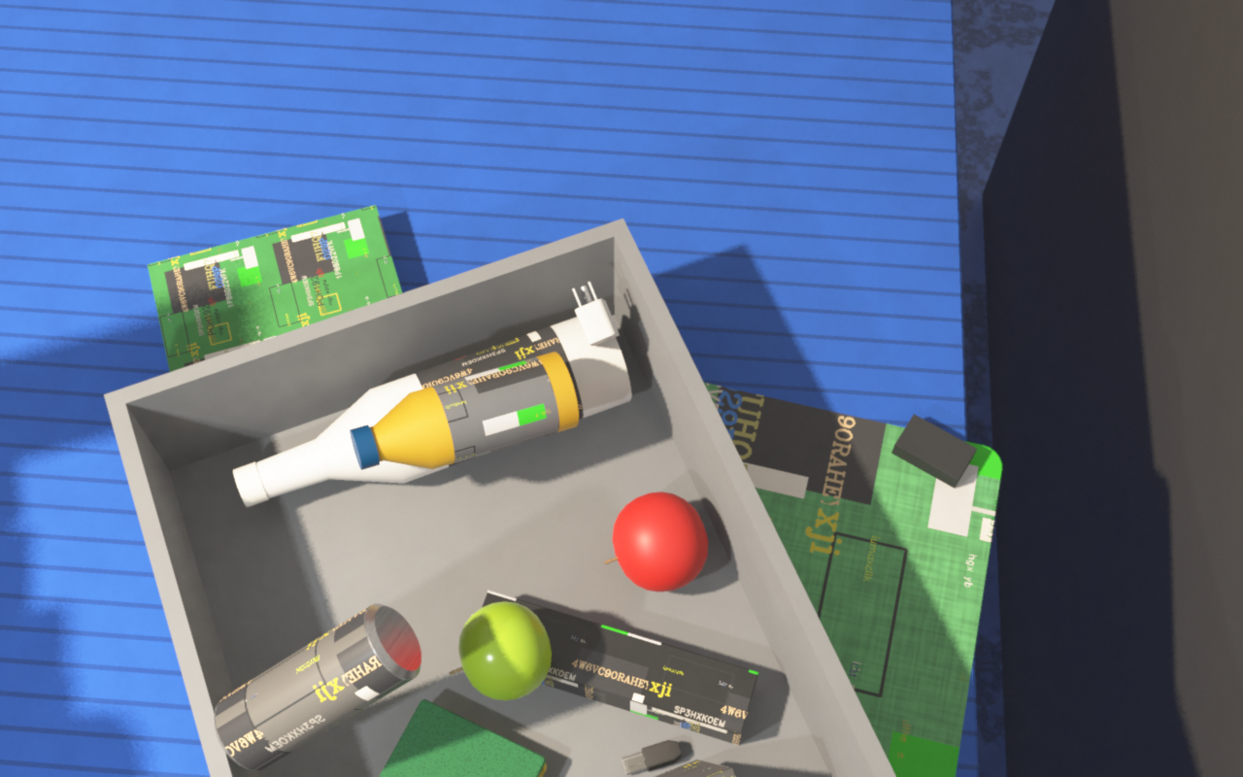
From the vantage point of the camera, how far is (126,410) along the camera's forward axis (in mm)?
1060

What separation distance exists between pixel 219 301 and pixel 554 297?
27.4 cm

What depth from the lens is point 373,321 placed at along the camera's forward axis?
109.9 centimetres

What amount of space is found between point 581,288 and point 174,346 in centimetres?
33.3

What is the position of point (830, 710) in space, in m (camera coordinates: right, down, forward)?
(0.139, 0.214, 0.992)

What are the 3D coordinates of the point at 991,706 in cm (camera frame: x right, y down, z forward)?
(49.7, 42.6, 200.5)

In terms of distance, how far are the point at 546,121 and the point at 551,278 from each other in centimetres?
23.8

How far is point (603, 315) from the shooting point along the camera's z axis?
3.619 ft

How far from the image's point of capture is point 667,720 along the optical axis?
1068mm

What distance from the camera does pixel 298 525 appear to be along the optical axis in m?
1.146

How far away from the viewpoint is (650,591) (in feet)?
3.681

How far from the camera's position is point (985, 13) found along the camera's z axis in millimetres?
2561

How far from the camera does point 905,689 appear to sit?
109.1cm

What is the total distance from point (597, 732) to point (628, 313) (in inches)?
12.74

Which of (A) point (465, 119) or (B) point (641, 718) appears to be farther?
(A) point (465, 119)

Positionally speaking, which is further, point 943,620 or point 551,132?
point 551,132

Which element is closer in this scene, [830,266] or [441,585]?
[441,585]
